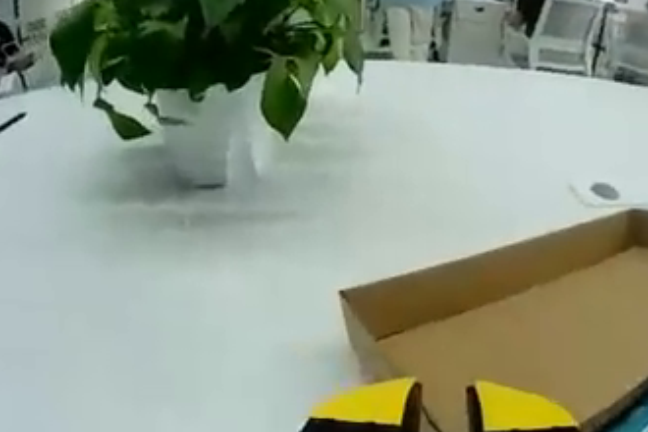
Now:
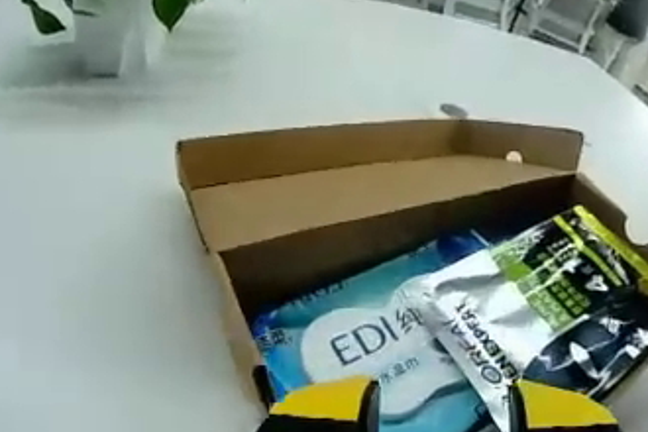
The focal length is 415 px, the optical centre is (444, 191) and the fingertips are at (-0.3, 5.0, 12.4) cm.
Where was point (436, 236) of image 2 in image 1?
out of view
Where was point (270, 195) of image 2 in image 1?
[457, 341]
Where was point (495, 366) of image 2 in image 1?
out of view
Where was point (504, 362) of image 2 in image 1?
out of view
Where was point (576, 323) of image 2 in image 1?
out of view
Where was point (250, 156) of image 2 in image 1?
[424, 297]
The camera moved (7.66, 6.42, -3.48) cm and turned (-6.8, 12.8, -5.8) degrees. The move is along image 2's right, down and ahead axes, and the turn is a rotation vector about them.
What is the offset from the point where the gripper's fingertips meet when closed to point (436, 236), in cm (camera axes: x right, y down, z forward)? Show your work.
Same point in image 1: out of view, so can't triangulate
Depth ≈ 27.2 cm
Right of the camera = (x - centre x) × depth / focal length = (436 - 444) × 27.2 / 415 = -0.5 cm
Down from the camera = (y - centre y) × depth / focal length = (236 - 191) × 27.2 / 415 = 2.9 cm
From the fingertips = (right, down, depth) - fingertips = (-0.5, 2.9, 27.2) - (-0.3, 5.0, 12.4) = (-0.2, -2.1, 14.8) cm
Between the fingers? no
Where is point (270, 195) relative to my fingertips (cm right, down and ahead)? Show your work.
Same point in image 1: (457, 341)
Lens distortion: too large to triangulate
Depth ≈ 27.1 cm
Right of the camera ≈ -12.2 cm
Down from the camera ≈ 0.3 cm
From the fingertips = (right, down, depth) - fingertips = (-12.2, 0.3, 27.1) - (-0.3, 5.0, 12.4) = (-11.9, -4.7, 14.7) cm
Between the fingers? no
